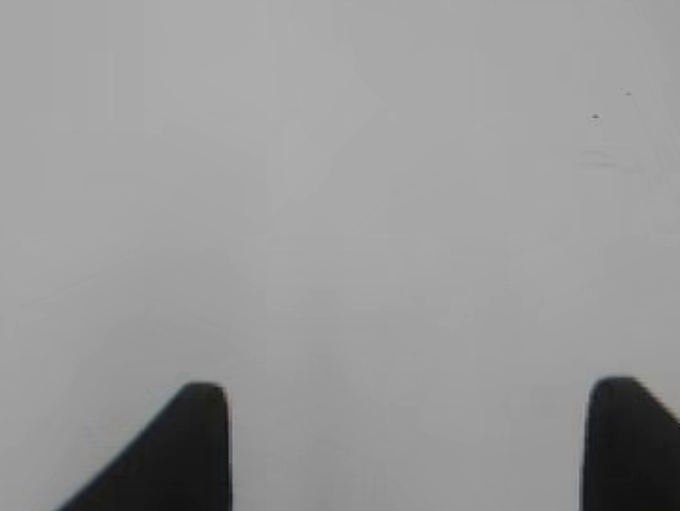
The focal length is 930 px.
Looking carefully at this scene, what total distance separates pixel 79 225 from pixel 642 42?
0.28 metres

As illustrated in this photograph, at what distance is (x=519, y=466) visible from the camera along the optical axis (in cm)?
33.1

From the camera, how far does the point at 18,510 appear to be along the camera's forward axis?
1.069ft

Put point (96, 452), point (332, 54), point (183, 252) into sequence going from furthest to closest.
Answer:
point (332, 54), point (183, 252), point (96, 452)

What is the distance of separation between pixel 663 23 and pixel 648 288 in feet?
0.56

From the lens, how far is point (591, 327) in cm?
36.3

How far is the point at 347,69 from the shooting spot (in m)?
0.45

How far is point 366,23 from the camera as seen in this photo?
18.56 inches

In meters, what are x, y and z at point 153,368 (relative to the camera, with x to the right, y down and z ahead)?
(-0.069, 0.041, 0.356)

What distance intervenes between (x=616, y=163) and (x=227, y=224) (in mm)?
174

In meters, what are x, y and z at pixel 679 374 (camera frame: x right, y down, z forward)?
(0.127, 0.044, 0.351)

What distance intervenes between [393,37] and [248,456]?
0.23 meters

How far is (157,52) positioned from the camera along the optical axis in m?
0.46

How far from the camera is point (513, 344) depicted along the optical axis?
0.36 m

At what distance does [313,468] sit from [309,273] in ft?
0.27

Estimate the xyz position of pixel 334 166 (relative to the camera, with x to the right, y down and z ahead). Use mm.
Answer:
(-3, -39, 413)

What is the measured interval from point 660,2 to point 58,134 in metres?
0.31

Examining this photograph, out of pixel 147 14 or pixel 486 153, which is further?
pixel 147 14

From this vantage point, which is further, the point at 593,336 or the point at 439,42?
the point at 439,42

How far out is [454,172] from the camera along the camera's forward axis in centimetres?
41.1

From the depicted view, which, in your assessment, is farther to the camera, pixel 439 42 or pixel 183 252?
pixel 439 42

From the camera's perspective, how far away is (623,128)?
426mm

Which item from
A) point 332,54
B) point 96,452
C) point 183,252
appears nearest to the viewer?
point 96,452
